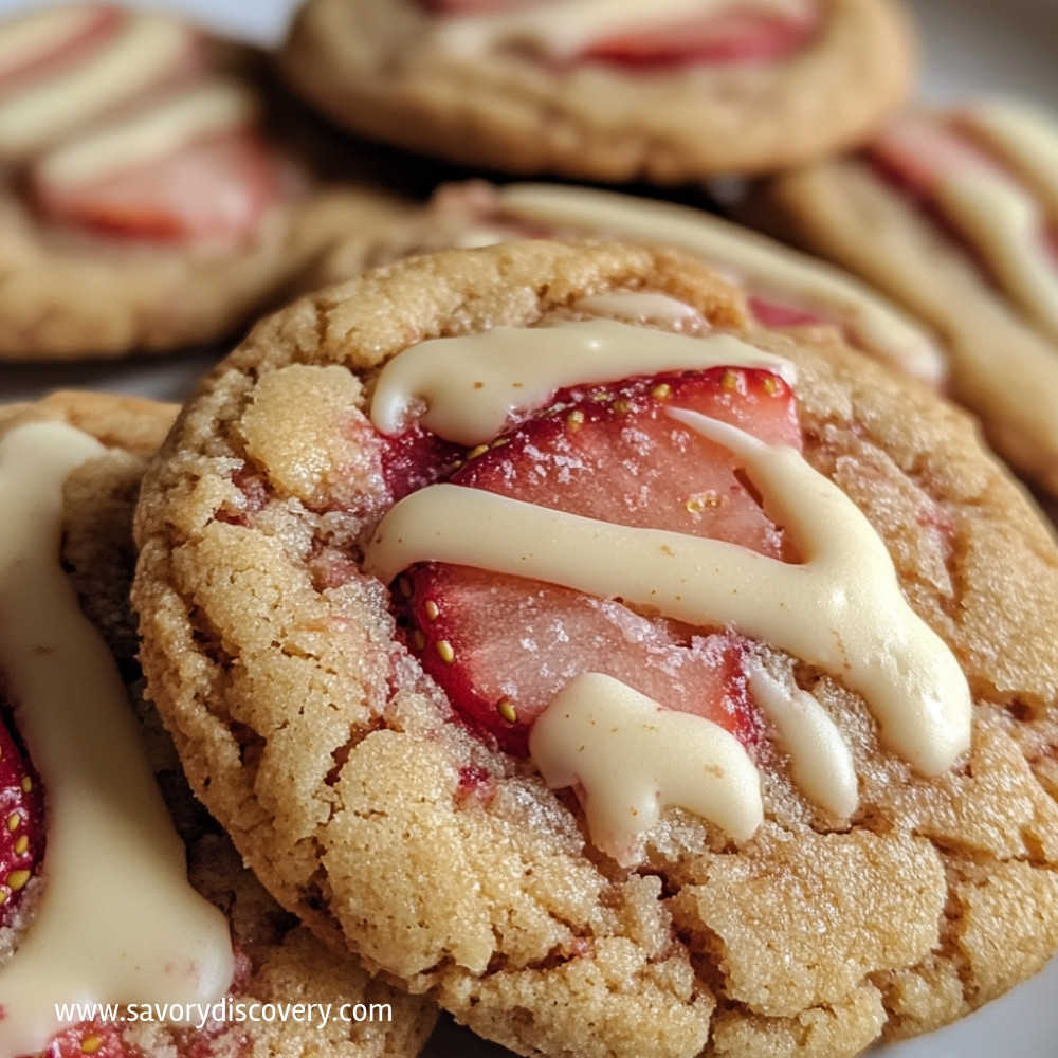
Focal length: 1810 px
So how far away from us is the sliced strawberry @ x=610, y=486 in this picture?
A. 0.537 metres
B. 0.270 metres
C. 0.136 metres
C
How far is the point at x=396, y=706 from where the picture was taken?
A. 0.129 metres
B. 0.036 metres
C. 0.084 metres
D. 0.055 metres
A
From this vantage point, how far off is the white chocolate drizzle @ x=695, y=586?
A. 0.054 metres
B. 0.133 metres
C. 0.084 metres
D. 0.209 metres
B
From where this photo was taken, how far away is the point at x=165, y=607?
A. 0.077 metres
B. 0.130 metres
B
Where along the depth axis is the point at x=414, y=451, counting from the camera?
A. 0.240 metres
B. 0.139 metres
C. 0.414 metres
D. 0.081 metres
B
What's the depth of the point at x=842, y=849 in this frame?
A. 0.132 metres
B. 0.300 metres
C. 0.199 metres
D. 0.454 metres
A
